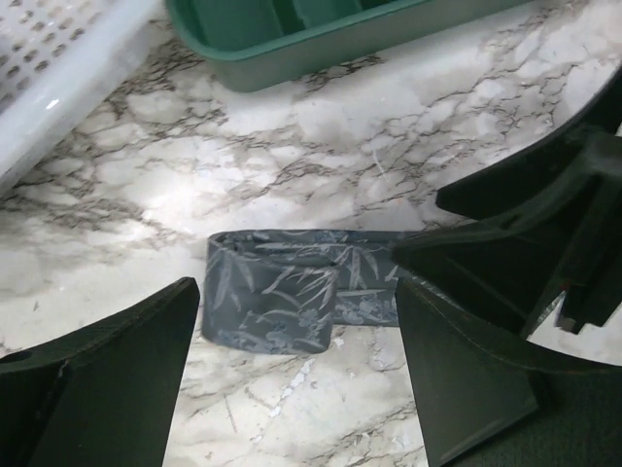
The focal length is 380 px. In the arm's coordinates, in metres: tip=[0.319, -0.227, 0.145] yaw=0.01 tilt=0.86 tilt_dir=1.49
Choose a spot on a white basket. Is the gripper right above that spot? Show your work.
White basket: at (68, 51)
Going straight down, the gripper lands at: (290, 269)
Error right in the picture: about -0.096 m
Error up in the picture: about 0.099 m
Picture right, in the arm's axes = (cos(yaw), sin(yaw)) = (cos(0.01), sin(0.01)) = (1.000, 0.010)
Picture up, in the arm's axes = (-sin(yaw), cos(yaw)) = (-0.010, 1.000)
Move = error right * picture right + error up * picture up = -0.096 * (1.000, 0.010) + 0.099 * (-0.010, 1.000) = (-0.097, 0.098) m
Goal = tip + move = (0.319, -0.227) + (-0.097, 0.098) = (0.222, -0.129) m
Distance to move = sqrt((-0.097)^2 + 0.098^2) = 0.138 m
Lined up (within 0.02 m)? 0.138 >= 0.02, so no
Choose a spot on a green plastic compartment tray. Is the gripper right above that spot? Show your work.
Green plastic compartment tray: at (312, 33)
Going straight down, the gripper lands at: (290, 269)
Error right in the picture: about 0.010 m
Error up in the picture: about 0.120 m
Picture right, in the arm's axes = (cos(yaw), sin(yaw)) = (cos(0.01), sin(0.01)) = (1.000, 0.010)
Picture up, in the arm's axes = (-sin(yaw), cos(yaw)) = (-0.010, 1.000)
Move = error right * picture right + error up * picture up = 0.010 * (1.000, 0.010) + 0.120 * (-0.010, 1.000) = (0.009, 0.120) m
Goal = tip + move = (0.319, -0.227) + (0.009, 0.120) = (0.328, -0.107) m
Distance to move = sqrt(0.009^2 + 0.120^2) = 0.120 m
Lined up (within 0.02 m)? 0.120 >= 0.02, so no
